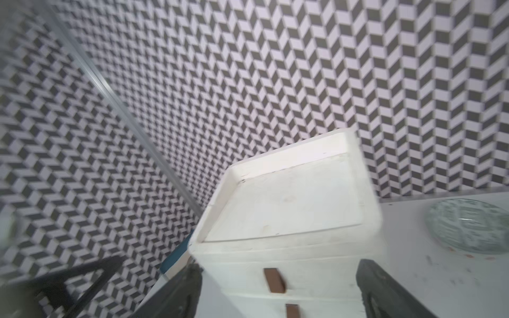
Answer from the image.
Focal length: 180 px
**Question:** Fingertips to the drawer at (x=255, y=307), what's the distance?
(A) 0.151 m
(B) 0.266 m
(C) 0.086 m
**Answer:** (B)

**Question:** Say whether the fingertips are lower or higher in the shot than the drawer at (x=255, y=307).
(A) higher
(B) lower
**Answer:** (A)

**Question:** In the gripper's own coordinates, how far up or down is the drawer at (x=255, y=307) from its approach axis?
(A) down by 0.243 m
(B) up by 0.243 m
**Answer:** (A)

